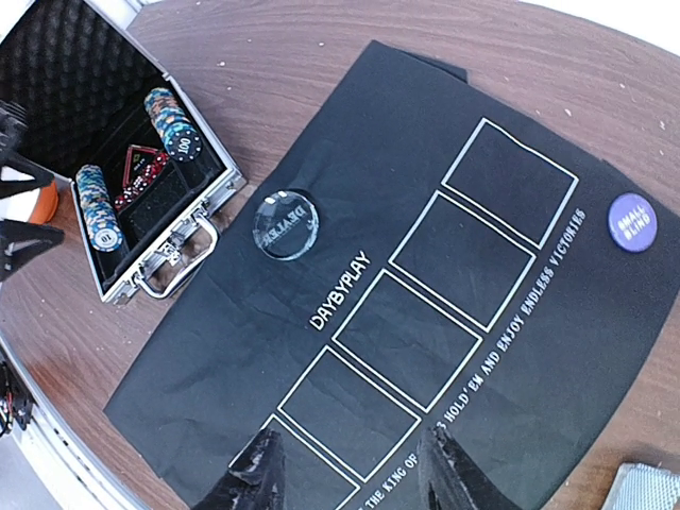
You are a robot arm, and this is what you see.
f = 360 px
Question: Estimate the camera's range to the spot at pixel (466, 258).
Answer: 27.0cm

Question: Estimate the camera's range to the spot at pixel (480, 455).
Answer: 23.0cm

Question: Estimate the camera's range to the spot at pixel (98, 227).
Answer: 34.4cm

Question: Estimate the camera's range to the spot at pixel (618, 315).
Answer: 22.4cm

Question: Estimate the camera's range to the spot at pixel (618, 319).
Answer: 22.3cm

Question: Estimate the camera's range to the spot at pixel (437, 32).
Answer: 33.7cm

